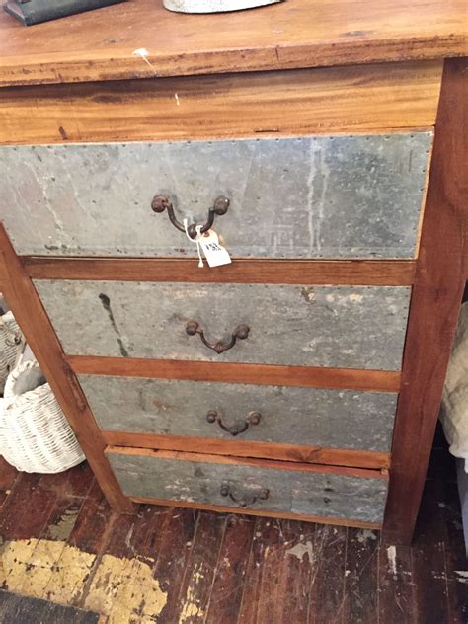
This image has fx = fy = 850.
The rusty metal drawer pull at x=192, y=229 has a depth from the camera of 4.3 ft.
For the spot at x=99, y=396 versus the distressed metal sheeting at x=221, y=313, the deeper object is the spot at x=99, y=396.
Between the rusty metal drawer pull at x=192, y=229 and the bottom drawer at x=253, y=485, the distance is 2.2 ft.
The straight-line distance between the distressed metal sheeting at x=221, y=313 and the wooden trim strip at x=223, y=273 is 0.3 ft.
